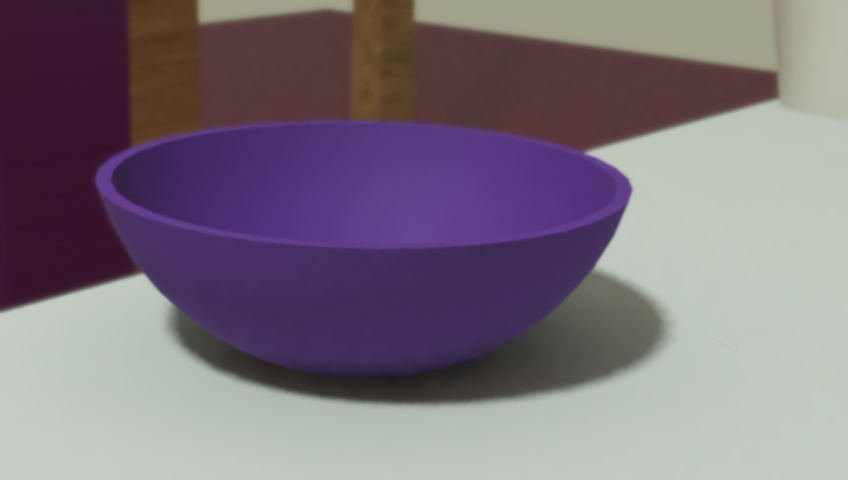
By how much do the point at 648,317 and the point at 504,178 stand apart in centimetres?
4.6

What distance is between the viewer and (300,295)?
0.849ft

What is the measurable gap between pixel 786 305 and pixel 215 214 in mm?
132

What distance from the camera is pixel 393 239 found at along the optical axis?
0.345 meters

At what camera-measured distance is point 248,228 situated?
33.7cm

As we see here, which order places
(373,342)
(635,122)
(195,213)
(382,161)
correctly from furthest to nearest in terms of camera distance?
1. (635,122)
2. (382,161)
3. (195,213)
4. (373,342)

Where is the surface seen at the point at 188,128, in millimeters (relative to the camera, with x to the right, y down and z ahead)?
(-429, -203, 2710)

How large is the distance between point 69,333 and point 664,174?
0.219 metres

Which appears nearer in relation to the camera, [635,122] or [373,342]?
[373,342]

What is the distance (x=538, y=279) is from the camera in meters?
0.269

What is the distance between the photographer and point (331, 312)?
26.1 cm

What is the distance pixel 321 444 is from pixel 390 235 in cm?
9.4

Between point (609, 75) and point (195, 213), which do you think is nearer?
point (195, 213)

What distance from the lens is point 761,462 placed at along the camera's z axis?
25.7 cm

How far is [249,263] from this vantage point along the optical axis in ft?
0.844

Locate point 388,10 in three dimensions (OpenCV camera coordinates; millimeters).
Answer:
(-66, -425, 2753)

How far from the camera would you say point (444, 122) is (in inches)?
168.81

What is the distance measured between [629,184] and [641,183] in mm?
153

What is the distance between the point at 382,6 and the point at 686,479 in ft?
8.317

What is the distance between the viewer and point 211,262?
0.856ft

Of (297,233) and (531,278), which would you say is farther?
(297,233)

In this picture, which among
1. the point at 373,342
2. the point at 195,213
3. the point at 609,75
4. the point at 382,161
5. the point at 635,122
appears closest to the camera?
the point at 373,342

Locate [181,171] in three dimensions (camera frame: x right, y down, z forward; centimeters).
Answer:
(-5.4, -1.5, 32.9)
